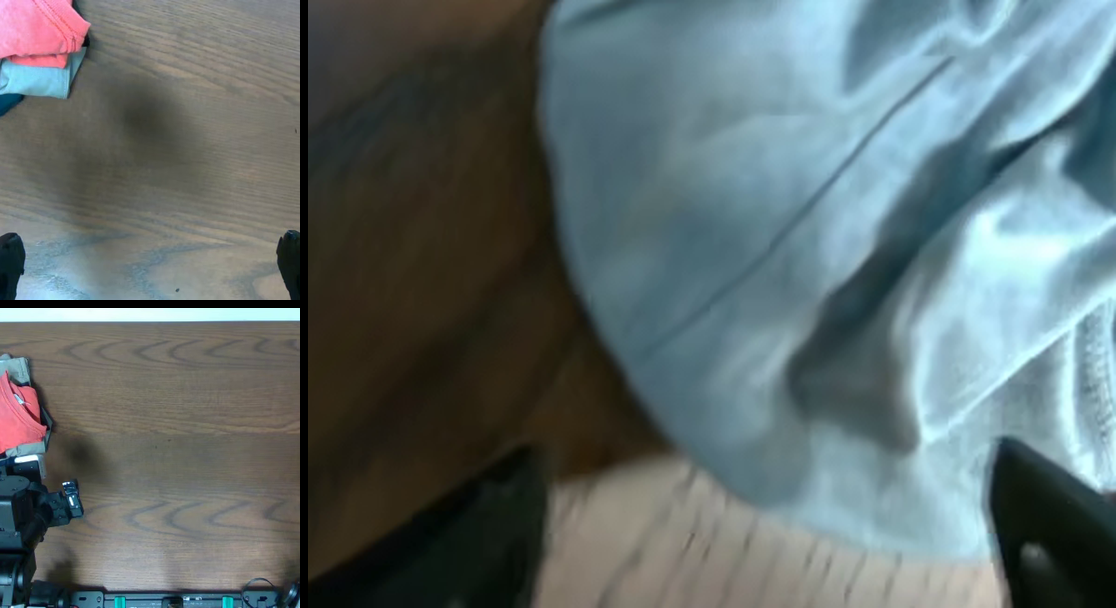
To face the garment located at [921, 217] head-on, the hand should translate 0.030 metres to the right and 0.032 metres up.
